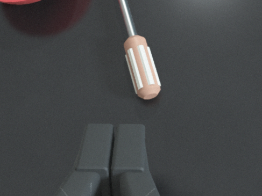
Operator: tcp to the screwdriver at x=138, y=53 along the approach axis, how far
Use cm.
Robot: 11.0cm
